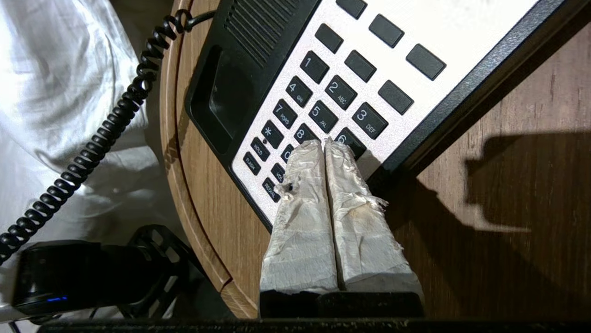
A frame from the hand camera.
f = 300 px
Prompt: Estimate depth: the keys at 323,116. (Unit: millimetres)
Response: 146

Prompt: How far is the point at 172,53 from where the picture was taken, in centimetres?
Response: 29.0

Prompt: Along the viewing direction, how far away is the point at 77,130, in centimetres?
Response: 41.0

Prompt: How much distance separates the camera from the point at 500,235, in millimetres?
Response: 143

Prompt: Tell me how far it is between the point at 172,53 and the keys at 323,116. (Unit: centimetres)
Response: 21.6

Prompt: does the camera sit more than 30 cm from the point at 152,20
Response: yep

